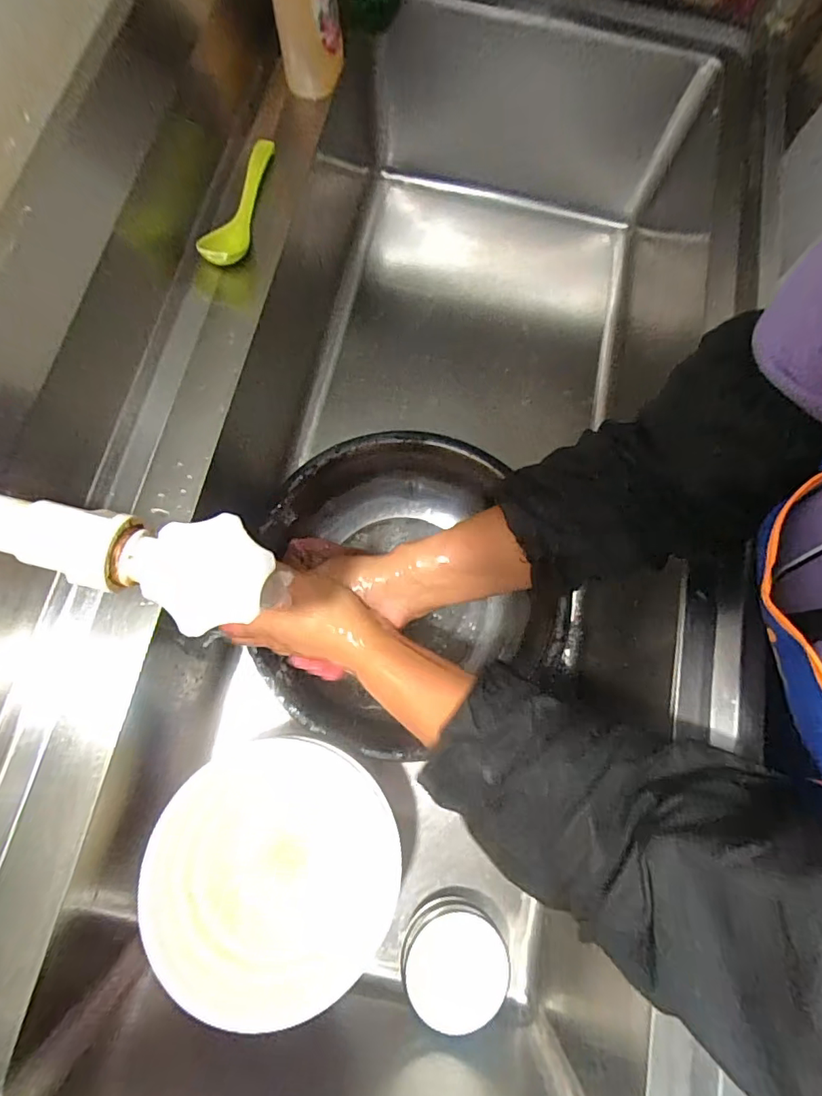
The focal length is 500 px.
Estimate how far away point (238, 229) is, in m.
0.459
